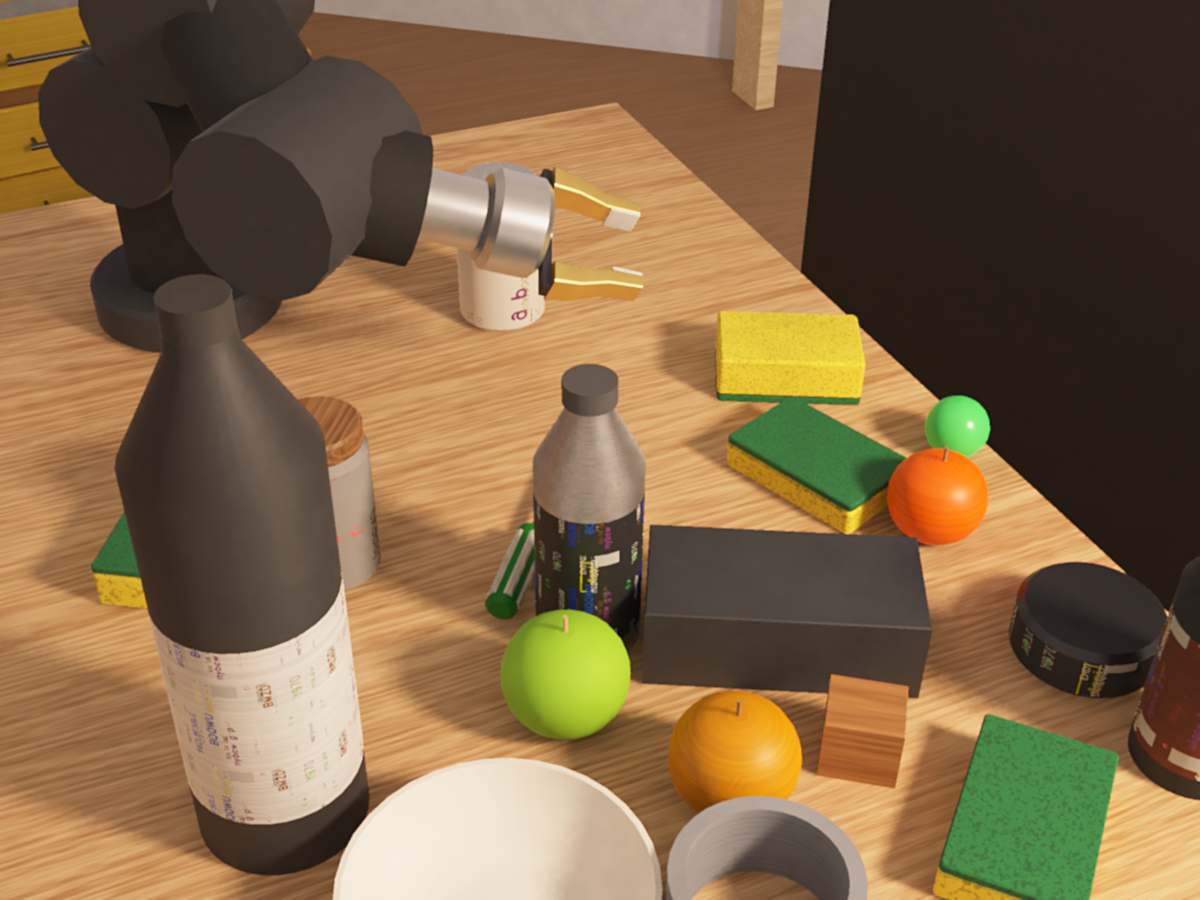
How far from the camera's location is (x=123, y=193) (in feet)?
3.420

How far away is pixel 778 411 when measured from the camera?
1.019 metres

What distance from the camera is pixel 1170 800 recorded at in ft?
2.581

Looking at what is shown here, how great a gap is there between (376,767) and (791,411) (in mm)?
388

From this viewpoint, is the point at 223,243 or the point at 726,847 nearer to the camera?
the point at 726,847

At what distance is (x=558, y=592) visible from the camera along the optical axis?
32.77 inches

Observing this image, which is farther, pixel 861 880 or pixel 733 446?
pixel 733 446

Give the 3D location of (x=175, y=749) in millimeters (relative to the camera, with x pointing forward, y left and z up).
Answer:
(807, 230, -162)

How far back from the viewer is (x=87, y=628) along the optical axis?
2.886 feet

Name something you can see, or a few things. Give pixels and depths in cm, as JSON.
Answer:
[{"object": "bottle", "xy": [590, 507], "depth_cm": 78.9}, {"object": "ball", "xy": [957, 425], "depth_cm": 99.2}]

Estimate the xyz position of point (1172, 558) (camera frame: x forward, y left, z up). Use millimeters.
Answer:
(1253, -482, -91)

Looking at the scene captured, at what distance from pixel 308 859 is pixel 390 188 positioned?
1.266 ft

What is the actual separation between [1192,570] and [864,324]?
2.943ft

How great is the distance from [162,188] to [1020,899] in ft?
2.335

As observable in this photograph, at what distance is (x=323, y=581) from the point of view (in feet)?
2.159

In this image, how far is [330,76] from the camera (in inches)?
35.25

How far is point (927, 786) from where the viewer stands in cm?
79.2

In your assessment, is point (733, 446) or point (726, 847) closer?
point (726, 847)
